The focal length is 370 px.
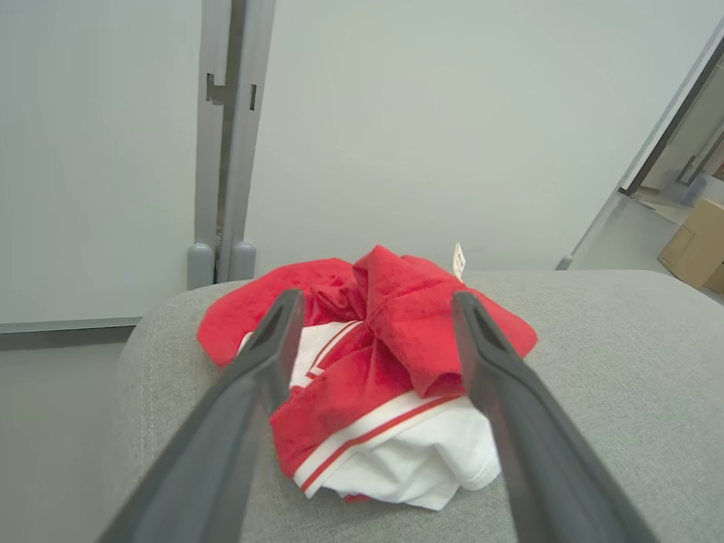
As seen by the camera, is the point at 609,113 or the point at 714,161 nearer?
the point at 609,113

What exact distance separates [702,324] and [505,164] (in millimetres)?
457

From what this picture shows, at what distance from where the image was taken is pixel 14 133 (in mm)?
446

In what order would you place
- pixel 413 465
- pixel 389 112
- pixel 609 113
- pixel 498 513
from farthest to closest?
pixel 609 113 > pixel 389 112 > pixel 498 513 > pixel 413 465

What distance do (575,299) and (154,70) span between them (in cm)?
67.6

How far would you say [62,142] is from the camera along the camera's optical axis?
18.59 inches

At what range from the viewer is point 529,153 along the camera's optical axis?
80.0 centimetres

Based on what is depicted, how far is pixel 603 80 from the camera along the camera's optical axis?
759 millimetres

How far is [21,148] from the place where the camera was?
45.8cm

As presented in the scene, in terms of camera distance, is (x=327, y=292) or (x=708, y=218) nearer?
(x=327, y=292)

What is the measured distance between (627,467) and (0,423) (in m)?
0.788

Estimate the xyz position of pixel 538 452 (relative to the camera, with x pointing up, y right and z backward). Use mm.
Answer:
(-31, 31, -63)

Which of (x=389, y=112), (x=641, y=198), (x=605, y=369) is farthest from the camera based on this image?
(x=641, y=198)

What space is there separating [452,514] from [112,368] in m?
0.639

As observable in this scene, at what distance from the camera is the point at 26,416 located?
537mm

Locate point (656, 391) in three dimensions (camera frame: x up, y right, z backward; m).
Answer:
(-0.136, 0.333, -0.408)

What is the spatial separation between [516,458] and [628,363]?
19.03 inches

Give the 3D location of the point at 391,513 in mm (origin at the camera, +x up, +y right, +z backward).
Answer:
(-154, 19, -234)

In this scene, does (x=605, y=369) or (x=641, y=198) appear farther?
(x=641, y=198)

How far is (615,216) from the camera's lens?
105.19 inches

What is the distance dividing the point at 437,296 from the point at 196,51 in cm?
47.8

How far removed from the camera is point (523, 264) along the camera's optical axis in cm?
103.6

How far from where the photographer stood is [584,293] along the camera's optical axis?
0.591 m
